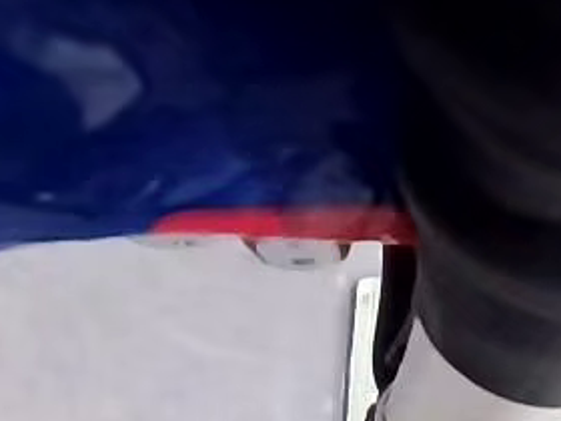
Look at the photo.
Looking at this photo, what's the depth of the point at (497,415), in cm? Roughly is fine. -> Its depth is about 8 cm.
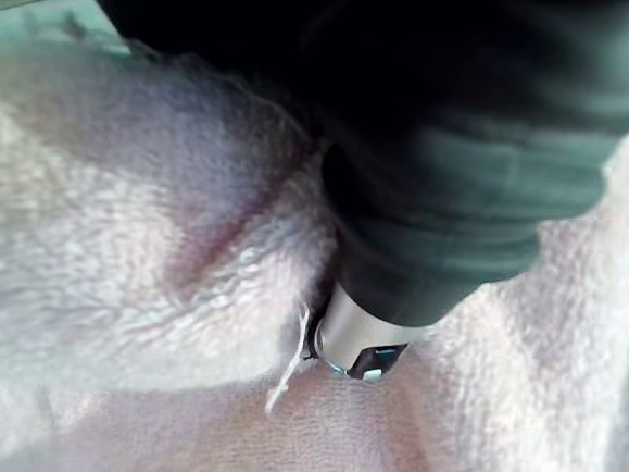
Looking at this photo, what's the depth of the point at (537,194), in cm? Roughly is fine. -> Its depth is about 6 cm.
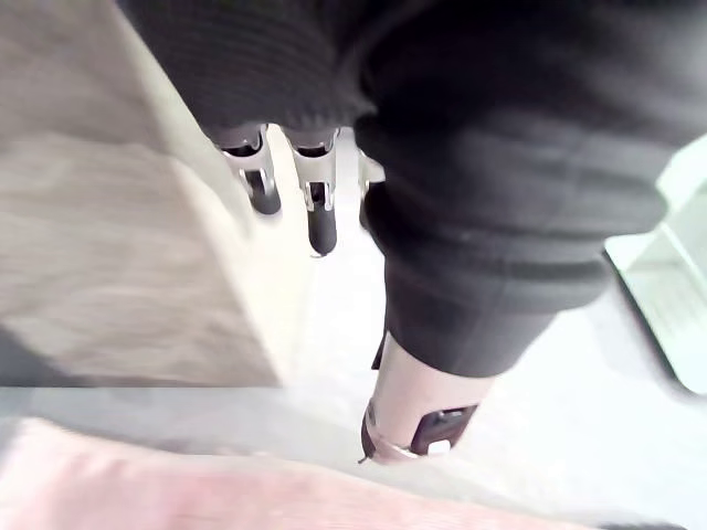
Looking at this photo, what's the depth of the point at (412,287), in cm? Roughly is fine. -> Its depth is about 7 cm.
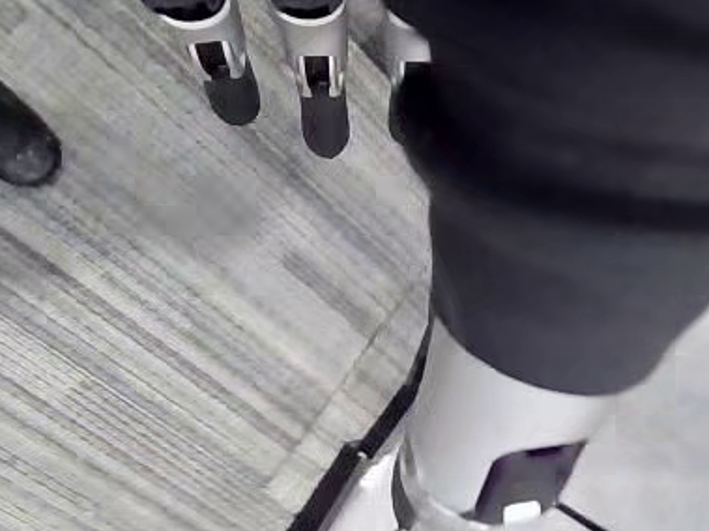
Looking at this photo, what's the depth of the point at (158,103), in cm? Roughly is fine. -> Its depth is about 55 cm.
